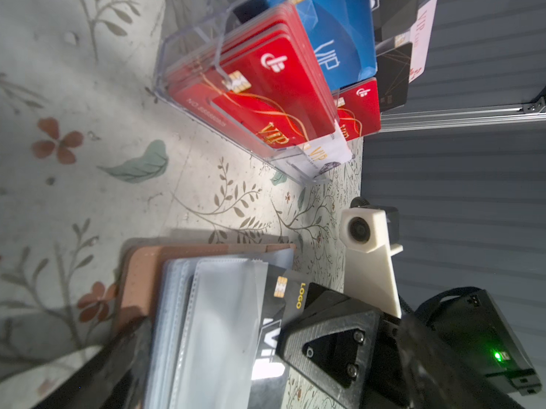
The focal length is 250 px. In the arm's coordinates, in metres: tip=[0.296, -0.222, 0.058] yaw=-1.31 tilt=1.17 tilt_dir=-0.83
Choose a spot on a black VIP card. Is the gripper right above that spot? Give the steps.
Black VIP card: at (394, 61)
Spot straight below the gripper: (198, 312)
Offset right in the picture ≈ 0.122 m
Offset up in the picture ≈ 0.135 m
Picture right, in the arm's axes = (cos(yaw), sin(yaw)) = (cos(-1.31), sin(-1.31)) = (0.258, -0.966)
Picture up, in the arm's axes = (-sin(yaw), cos(yaw)) = (0.966, 0.258)
Move = offset right × picture right + offset up × picture up = 0.122 × (0.258, -0.966) + 0.135 × (0.966, 0.258) = (0.162, -0.083) m
Target = tip + move = (0.296, -0.222) + (0.162, -0.083) = (0.458, -0.305) m
Length of the move = √(0.162² + (-0.083)²) = 0.182 m
Lined up (within 0.02 m)? 0.182 ≥ 0.02, so no
